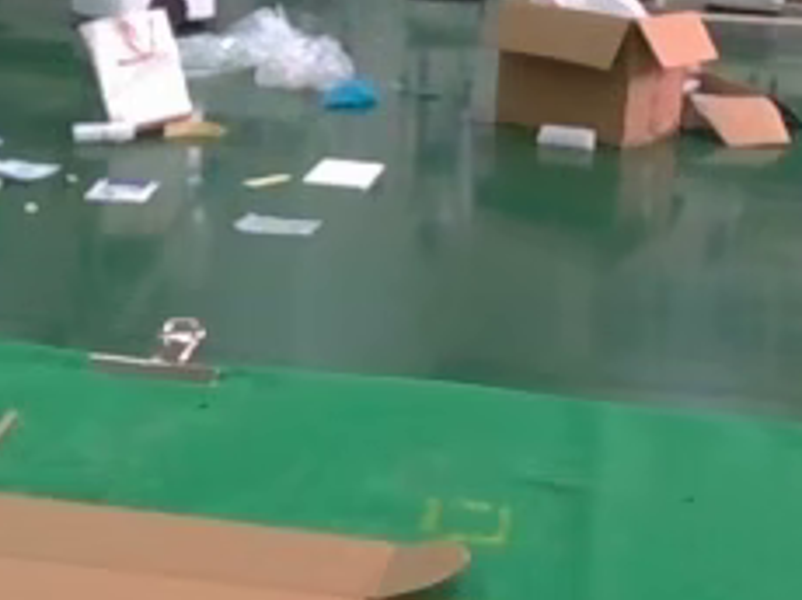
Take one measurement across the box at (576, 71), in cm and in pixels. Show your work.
Real size ~ 56.9 cm
Edges: (500, 64), (684, 83)
Size in pixels = sqrt((684 - 500)**2 + (83 - 64)**2) = 185 px
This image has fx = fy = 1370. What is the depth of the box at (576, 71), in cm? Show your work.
Distance = focal length * real size / size in pixels = 1370 * 56.9 / 185 = 421.4 cm
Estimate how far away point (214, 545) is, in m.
0.589
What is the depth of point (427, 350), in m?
2.795
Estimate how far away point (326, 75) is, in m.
4.605
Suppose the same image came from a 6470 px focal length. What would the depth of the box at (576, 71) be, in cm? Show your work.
Distance = focal length * real size / size in pixels = 6470 * 56.9 / 185 = 1990.0 cm
